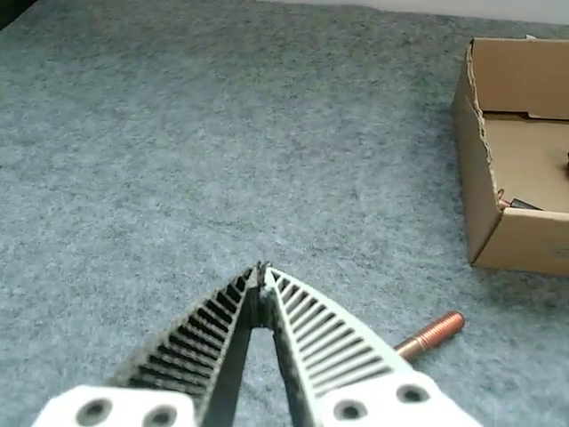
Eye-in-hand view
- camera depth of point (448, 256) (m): 0.236
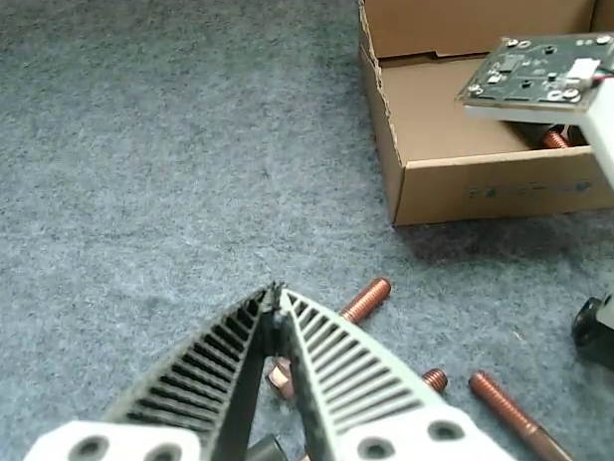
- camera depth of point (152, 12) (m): 0.367
